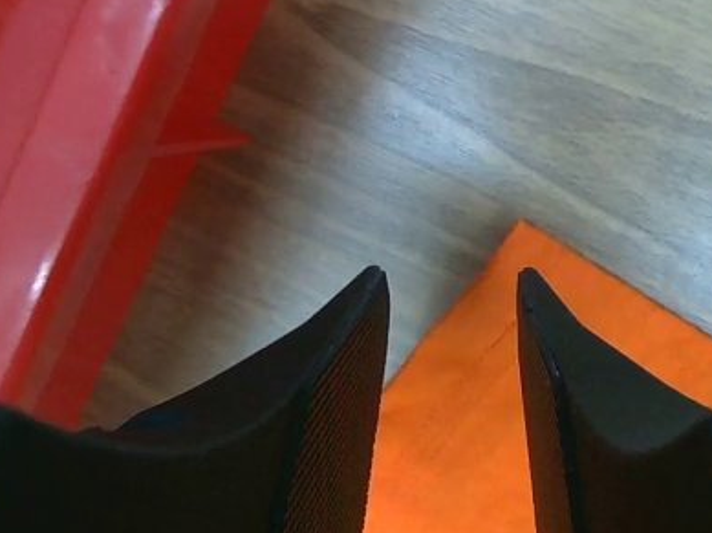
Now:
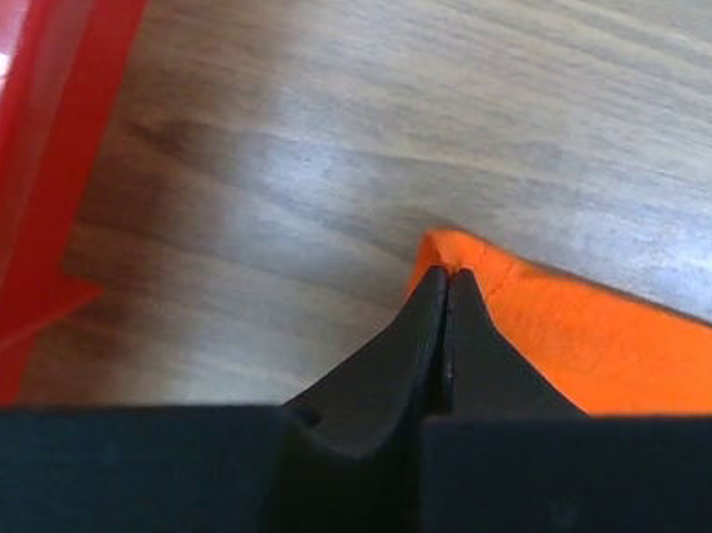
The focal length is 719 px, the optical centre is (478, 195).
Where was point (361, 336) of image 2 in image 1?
[464, 221]
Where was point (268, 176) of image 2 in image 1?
[402, 65]
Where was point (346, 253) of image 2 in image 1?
[461, 144]
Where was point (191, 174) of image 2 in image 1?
[337, 54]
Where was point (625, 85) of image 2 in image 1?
out of view
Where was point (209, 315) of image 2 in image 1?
[334, 182]
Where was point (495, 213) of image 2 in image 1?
[604, 126]
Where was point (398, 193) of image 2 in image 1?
[516, 94]
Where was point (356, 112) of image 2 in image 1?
[488, 15]
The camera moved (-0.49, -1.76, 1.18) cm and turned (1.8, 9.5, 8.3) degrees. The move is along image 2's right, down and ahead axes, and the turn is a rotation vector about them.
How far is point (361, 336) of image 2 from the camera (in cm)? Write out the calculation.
Same point in image 1: (464, 221)
Lens distortion: small
Corrected for the turn = (464, 221) rotated by (-1.8, -9.5, -8.3) degrees = (349, 255)
Shift in y = 255 - 336 = -81 px
Pixels from centre = 255 - 195 = 60 px
Depth = (focal length * move down - pixels from centre * move ahead) / shift = (719 * (-1.76) - 60 * 1.18) / (-81) = (-1265.44 - 70.8) / (-81) = -1336.24 / (-81) = 16.5 cm
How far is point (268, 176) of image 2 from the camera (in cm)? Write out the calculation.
Same point in image 1: (402, 65)
Lens distortion: small
Corrected for the turn = (402, 65) rotated by (-1.8, -9.5, -8.3) degrees = (262, 106)
Shift in y = 106 - 176 = -70 px
Pixels from centre = 106 - 195 = -89 px
Depth = (focal length * move down - pixels from centre * move ahead) / shift = (719 * (-1.76) - (-89) * 1.18) / (-70) = (-1265.44 - (-105.02)) / (-70) = -1160.42 / (-70) = 16.6 cm
